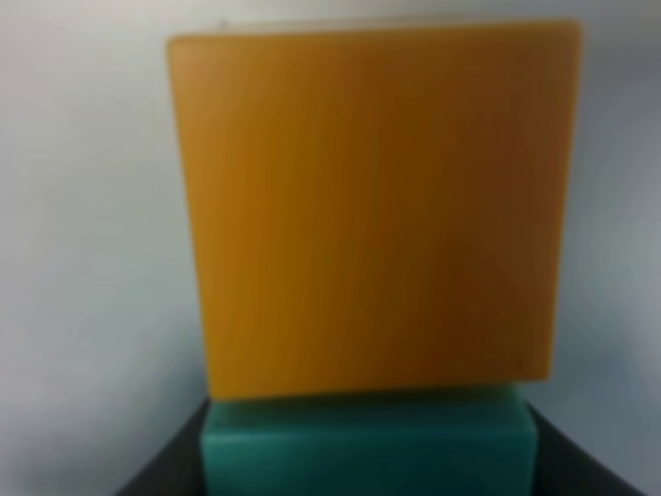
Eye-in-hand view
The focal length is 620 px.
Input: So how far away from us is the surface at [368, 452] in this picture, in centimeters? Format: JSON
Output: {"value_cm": 9.1}
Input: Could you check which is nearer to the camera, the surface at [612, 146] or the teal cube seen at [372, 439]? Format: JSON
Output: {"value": "teal cube seen at [372, 439]"}
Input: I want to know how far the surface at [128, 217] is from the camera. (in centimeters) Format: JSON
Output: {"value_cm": 11.1}
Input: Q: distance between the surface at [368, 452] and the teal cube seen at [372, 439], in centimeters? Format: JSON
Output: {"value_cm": 0.2}
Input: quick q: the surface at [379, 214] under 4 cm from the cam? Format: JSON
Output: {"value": false}
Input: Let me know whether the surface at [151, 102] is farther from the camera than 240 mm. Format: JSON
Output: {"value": false}
